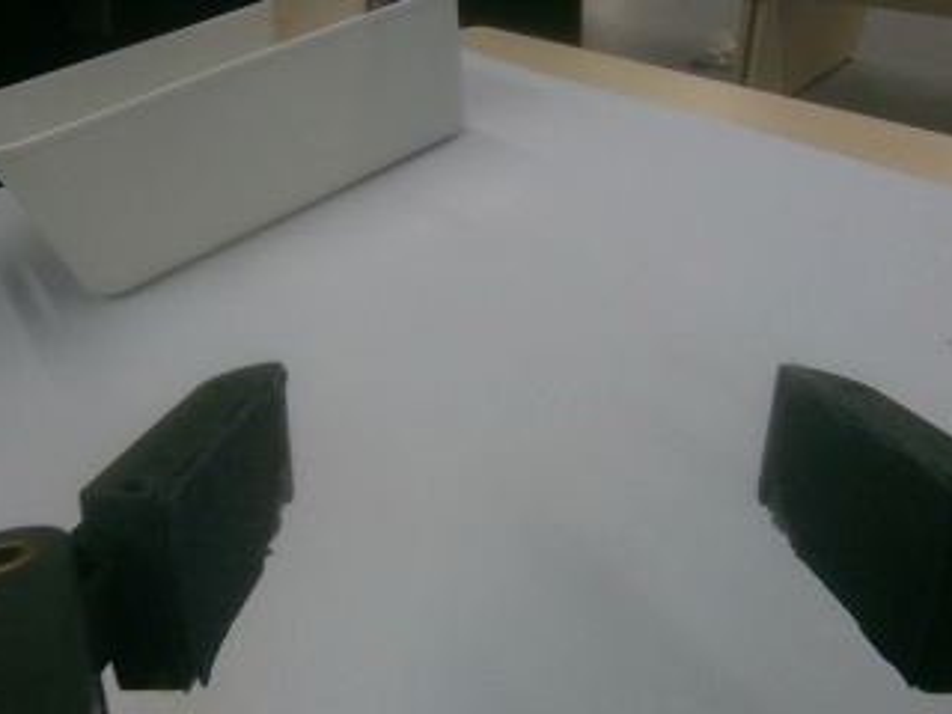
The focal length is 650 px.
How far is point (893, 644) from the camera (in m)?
0.073
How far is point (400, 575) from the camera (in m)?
0.217
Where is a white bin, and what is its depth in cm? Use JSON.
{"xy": [171, 141], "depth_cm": 32.9}
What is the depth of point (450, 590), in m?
0.210
